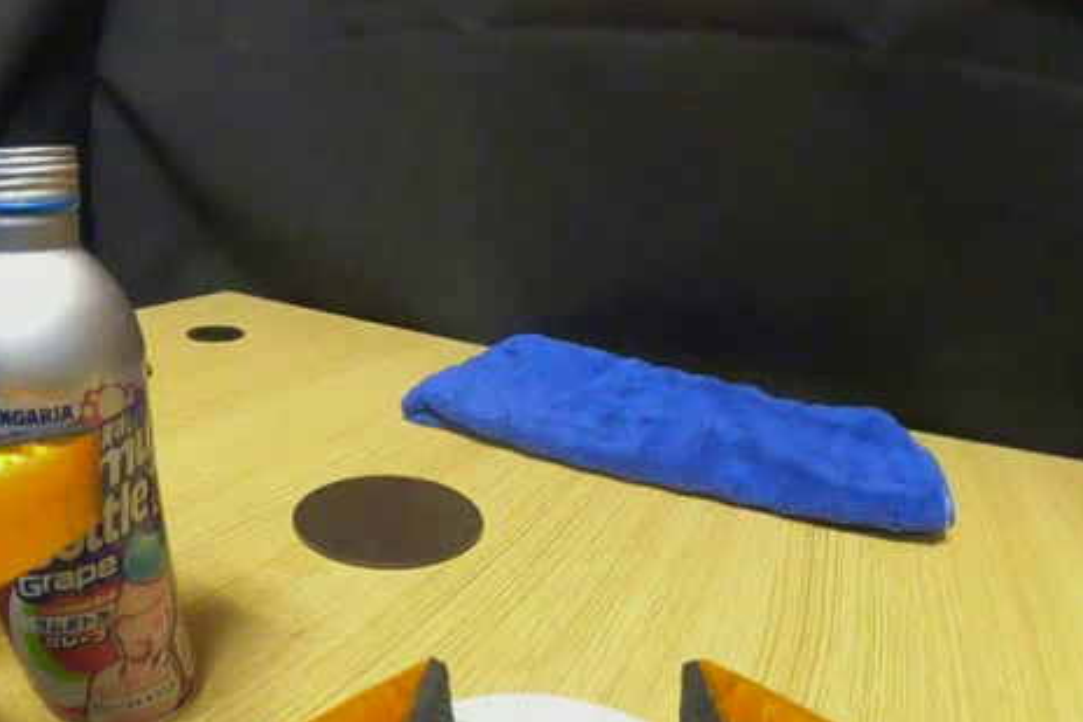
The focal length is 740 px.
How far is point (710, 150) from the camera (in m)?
0.498
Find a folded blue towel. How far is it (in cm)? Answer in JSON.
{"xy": [694, 435], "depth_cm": 44.9}
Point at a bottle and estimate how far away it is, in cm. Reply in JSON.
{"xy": [43, 325], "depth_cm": 14.9}
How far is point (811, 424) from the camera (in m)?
0.469
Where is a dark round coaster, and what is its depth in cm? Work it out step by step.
Pixel: (386, 524)
Endpoints: (292, 522), (481, 522)
Size in pixels = 481 − 292 = 189 px
Physical size ≈ 9.4 cm
Distance from the camera = focal length × physical size ÷ size in pixels = 740 × 9.4 ÷ 189 = 36.8 cm
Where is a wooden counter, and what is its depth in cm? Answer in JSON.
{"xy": [834, 664], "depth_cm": 25.6}
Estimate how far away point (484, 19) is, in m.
0.532
